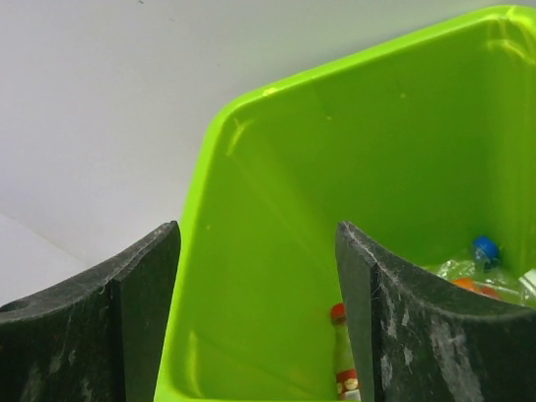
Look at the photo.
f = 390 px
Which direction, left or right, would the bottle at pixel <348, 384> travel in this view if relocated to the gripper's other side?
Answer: Left.
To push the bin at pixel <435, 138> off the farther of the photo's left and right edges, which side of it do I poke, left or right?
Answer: Right.
